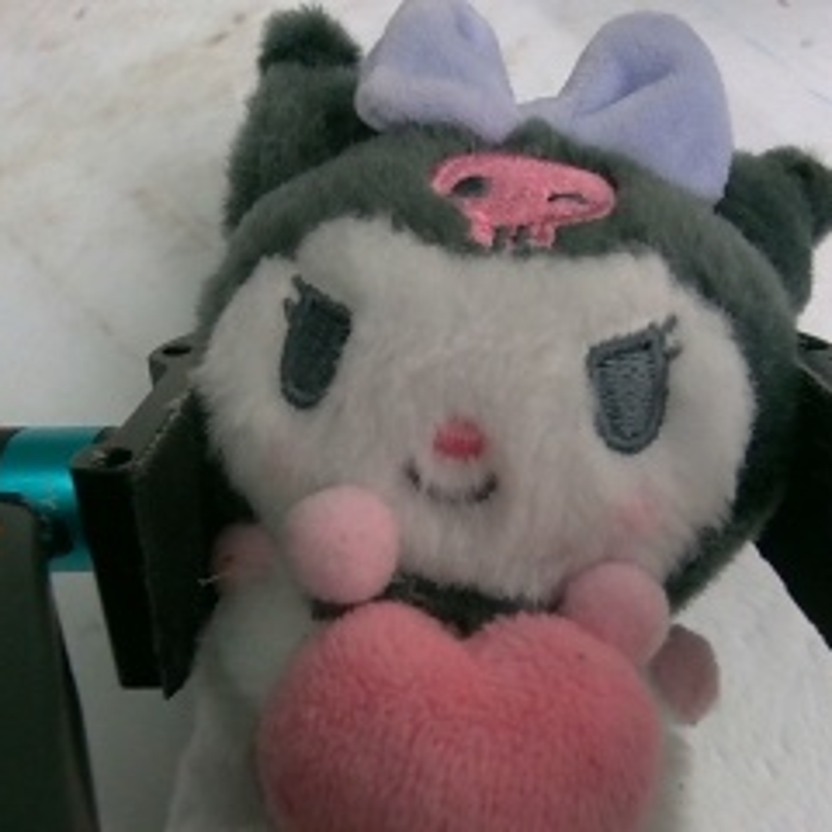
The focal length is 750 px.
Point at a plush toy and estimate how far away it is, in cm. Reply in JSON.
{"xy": [504, 299], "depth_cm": 7.5}
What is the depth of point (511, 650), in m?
0.066
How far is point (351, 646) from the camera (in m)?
0.064
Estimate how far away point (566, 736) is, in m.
0.060
